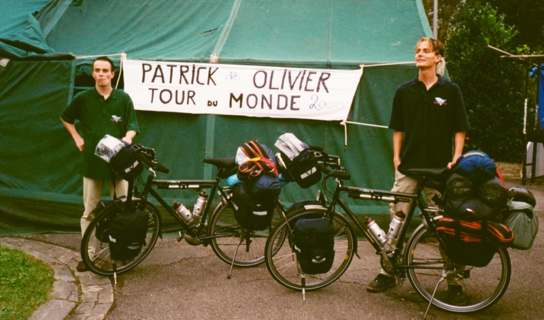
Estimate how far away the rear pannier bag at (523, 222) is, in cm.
395.5
